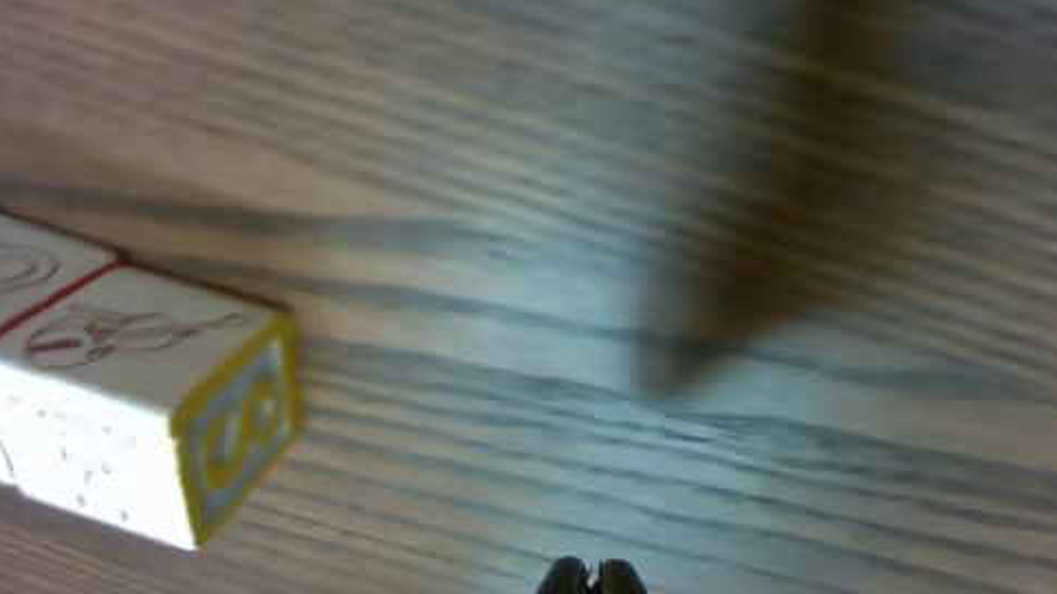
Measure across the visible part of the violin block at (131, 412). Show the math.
Actual span ≈ 3.9 cm
Edges: (97, 521), (174, 282)
Apparent span = √((174 − 97)² + (521 − 282)²) = 251 px
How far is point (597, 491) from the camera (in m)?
0.123
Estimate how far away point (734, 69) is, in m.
0.082
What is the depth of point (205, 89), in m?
0.100
